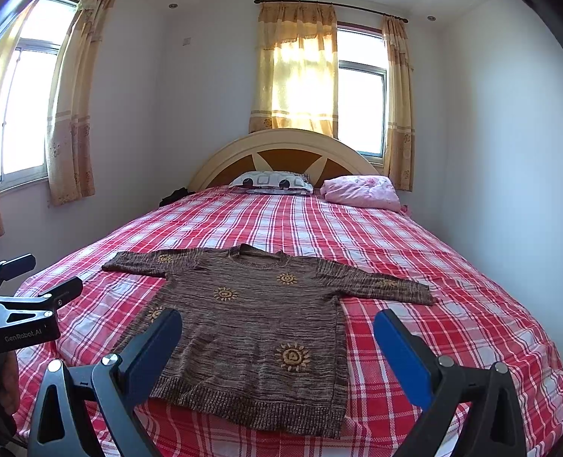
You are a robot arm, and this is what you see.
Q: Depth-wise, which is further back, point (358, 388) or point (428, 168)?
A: point (428, 168)
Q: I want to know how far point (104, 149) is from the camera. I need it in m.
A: 1.39
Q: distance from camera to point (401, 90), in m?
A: 1.67
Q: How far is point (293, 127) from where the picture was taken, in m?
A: 1.94
